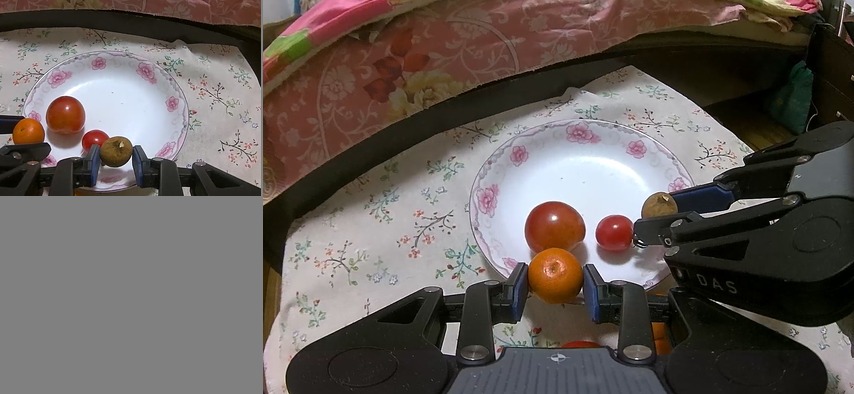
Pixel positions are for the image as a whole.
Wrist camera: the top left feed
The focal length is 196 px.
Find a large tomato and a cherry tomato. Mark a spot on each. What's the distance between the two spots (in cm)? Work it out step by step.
Large tomato: pixel (65, 115), depth ≈ 19.2 cm
Cherry tomato: pixel (94, 139), depth ≈ 18.6 cm
Gap across the image ≈ 3.8 cm
Depth gap = 19.2 − 18.6 = 0.6 cm
Straight-line distance = √(gap across the image² + depth gap²) = √(3.8² + 0.6²) = 3.8 cm
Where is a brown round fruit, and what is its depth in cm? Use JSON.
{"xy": [116, 152], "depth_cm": 13.3}
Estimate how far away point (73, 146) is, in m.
0.206
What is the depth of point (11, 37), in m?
0.350
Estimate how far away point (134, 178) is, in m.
0.163
